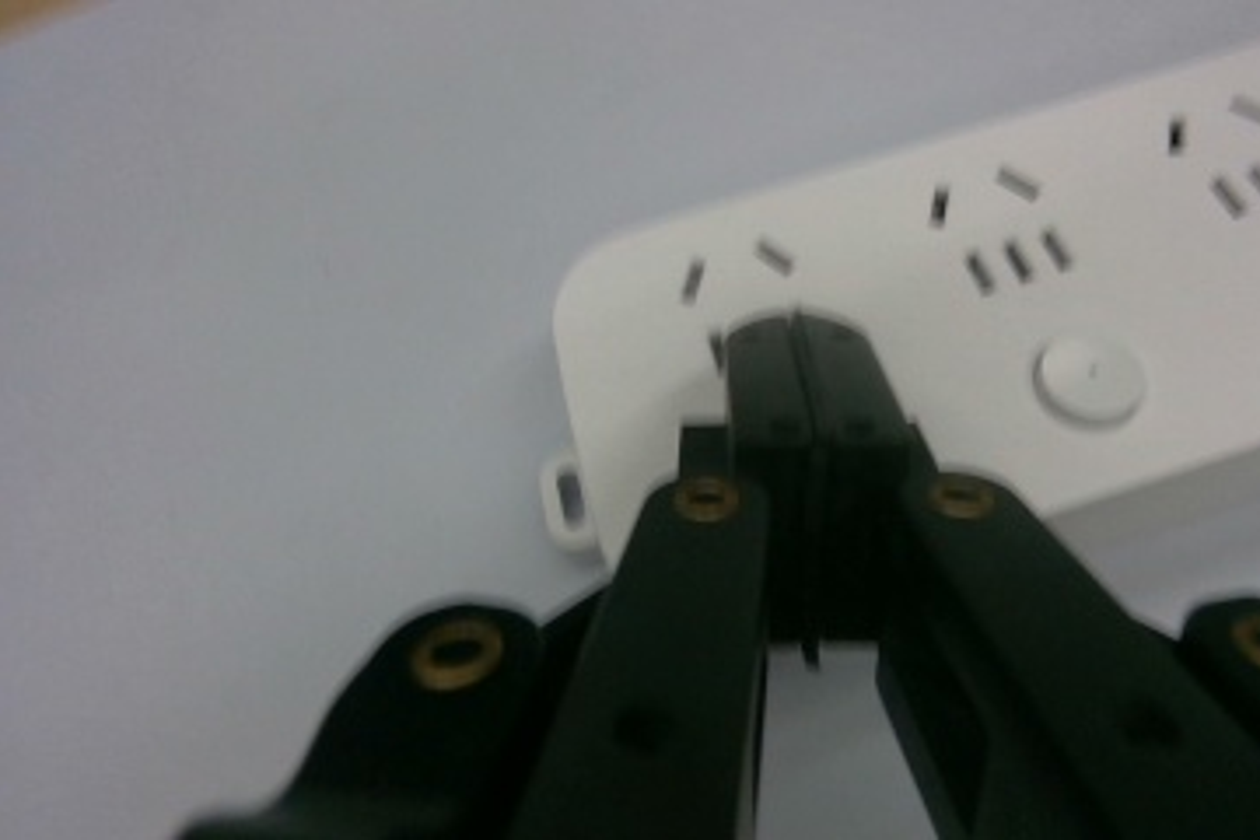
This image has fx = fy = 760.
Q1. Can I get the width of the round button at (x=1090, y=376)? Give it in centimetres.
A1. 1.5 cm

